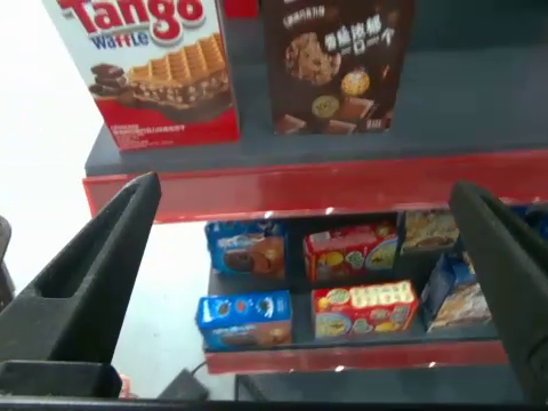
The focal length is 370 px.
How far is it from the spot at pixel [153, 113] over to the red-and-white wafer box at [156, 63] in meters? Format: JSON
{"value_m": 0.044}
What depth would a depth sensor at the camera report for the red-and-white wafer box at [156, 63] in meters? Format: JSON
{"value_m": 0.234}
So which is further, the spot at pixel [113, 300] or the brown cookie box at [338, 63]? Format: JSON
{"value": "brown cookie box at [338, 63]"}
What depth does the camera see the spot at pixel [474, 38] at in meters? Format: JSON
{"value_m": 0.379}
